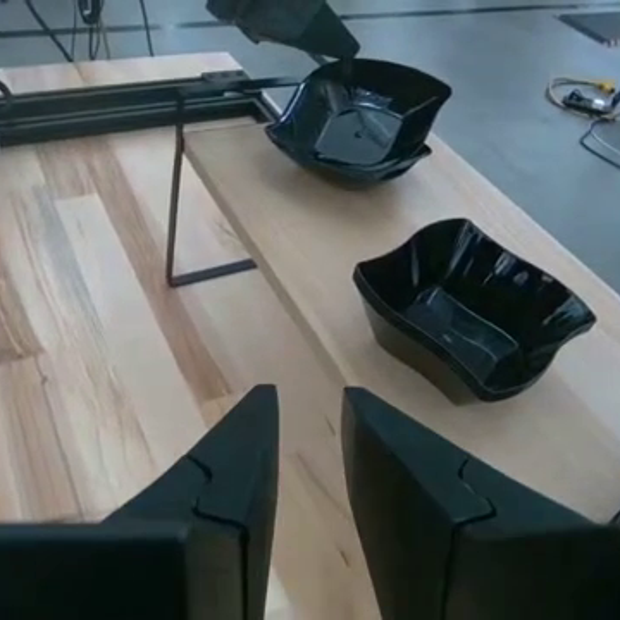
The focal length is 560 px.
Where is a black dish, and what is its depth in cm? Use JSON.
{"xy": [472, 316], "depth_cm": 29.8}
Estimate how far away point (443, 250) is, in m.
0.300
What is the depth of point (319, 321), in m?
0.295
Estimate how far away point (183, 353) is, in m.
0.450
